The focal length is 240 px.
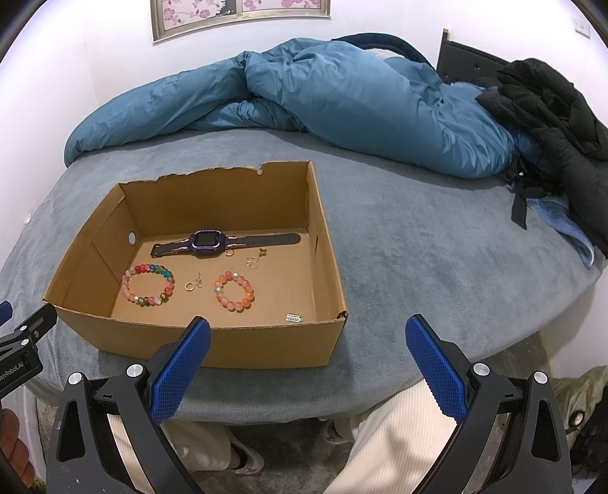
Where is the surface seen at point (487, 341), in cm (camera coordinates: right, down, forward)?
(24.5, 12.4, 23.6)

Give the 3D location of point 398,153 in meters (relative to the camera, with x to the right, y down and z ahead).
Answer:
(0.210, -0.211, 0.485)

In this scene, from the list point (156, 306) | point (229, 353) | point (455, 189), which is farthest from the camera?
point (455, 189)

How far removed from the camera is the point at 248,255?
0.328 metres

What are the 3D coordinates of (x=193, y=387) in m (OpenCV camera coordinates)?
(-0.117, 0.146, 0.204)

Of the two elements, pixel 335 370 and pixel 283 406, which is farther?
pixel 335 370

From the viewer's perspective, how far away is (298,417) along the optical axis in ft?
0.679

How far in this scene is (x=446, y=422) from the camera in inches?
6.69

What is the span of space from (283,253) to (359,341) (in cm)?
15.5

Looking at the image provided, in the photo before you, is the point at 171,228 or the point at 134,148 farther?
the point at 134,148

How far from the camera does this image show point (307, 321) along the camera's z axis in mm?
264

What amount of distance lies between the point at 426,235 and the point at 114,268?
0.492 metres

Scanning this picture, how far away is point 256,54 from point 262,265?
0.643 meters

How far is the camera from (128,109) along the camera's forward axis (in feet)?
1.816

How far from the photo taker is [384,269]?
1.050 feet

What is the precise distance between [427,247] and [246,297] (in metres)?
0.279

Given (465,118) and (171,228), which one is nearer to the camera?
(171,228)

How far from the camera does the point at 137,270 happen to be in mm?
297

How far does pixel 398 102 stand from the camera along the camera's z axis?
38.9 cm

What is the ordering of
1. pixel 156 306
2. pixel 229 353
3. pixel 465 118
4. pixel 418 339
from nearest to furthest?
pixel 418 339
pixel 229 353
pixel 156 306
pixel 465 118

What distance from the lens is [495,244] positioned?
357mm

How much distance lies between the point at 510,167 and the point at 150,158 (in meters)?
1.028

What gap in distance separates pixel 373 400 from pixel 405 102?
49.8 centimetres
